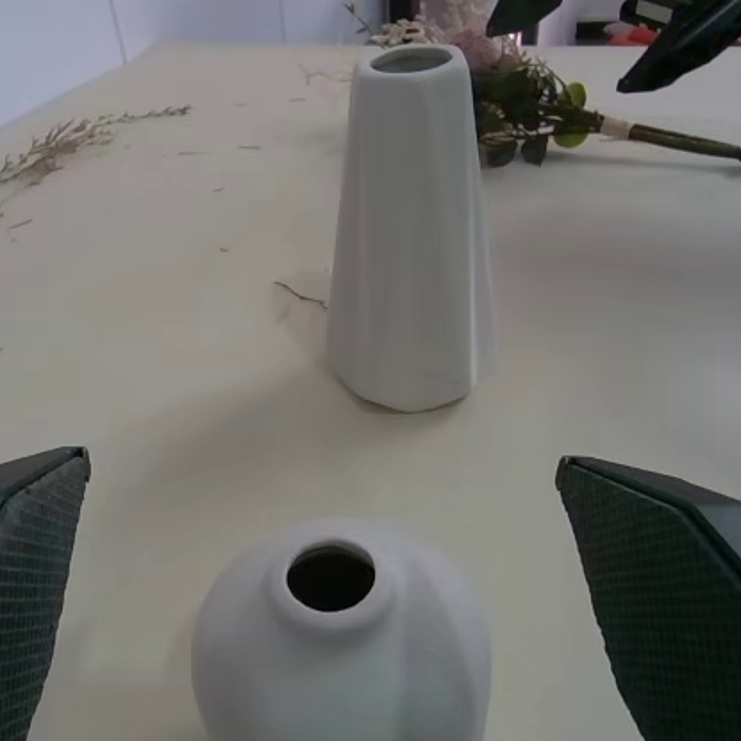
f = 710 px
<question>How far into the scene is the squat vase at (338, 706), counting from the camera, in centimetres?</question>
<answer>Approx. 12.4 cm</answer>
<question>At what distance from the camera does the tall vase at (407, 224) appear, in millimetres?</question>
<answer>Approx. 265 mm</answer>
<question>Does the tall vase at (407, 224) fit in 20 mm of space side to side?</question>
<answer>No</answer>
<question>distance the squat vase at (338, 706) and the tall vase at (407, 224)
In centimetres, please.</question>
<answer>Approx. 19.2 cm</answer>
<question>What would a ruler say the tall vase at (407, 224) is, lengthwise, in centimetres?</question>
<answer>Approx. 14.0 cm</answer>
